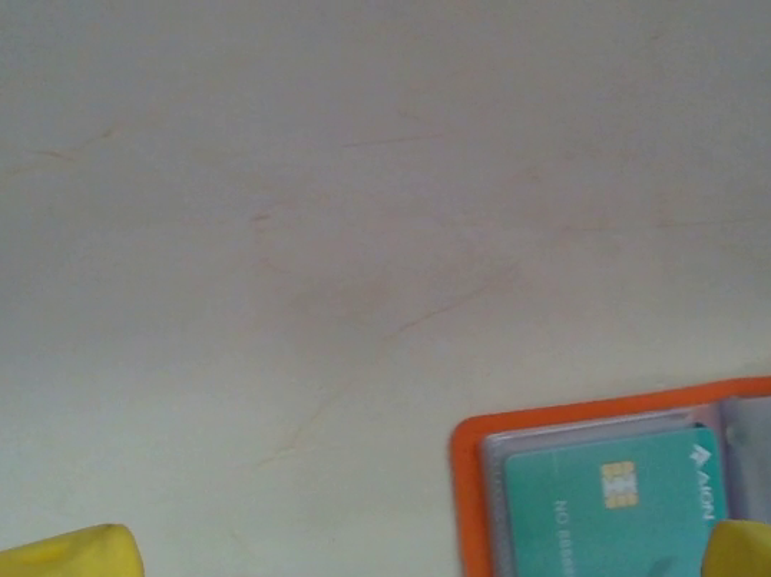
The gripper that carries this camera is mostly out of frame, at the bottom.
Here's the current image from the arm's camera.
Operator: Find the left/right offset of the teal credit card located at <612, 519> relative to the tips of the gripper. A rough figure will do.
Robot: Right by 47 millimeters
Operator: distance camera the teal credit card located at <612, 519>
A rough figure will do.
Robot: 136 millimeters
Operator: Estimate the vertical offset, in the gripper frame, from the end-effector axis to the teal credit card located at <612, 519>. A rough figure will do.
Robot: Down by 26 millimeters
